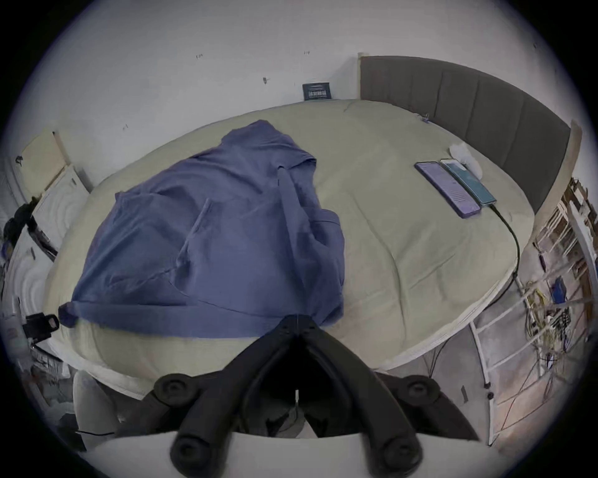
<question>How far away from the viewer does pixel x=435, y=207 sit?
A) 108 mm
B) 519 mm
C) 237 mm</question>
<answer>C)</answer>
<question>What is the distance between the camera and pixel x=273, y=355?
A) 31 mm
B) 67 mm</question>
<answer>B)</answer>
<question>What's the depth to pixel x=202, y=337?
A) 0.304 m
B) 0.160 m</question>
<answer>B)</answer>
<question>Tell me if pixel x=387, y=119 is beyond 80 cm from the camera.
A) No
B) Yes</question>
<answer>A)</answer>
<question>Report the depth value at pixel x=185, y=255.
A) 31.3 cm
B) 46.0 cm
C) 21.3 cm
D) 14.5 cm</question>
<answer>C)</answer>
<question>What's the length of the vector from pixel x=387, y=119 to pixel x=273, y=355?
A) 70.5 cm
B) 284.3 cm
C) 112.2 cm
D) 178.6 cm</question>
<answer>A)</answer>
